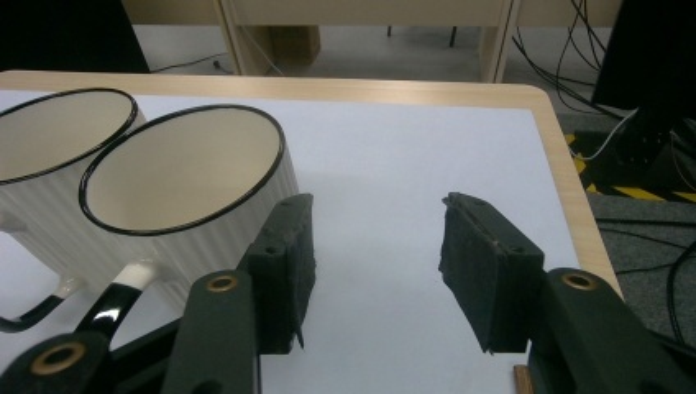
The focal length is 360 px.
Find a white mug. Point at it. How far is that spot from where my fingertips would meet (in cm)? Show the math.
Where the fingertips would meet: pixel (376, 218), depth ≈ 11.2 cm
White mug: pixel (59, 127), depth ≈ 21.2 cm
Forward = object depth - fingertip depth = 21.2 - 11.2 = 10.0 cm
Right of the fingertips ≈ -18.1 cm
Down from the fingertips ≈ -4.9 cm
Total distance = √(forward² + right² + down²) = √(10.0² + (-18.1)² + (-4.9)²) = 21.3 cm
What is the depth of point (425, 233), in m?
0.236
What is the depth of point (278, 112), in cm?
36.4
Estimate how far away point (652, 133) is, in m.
1.145
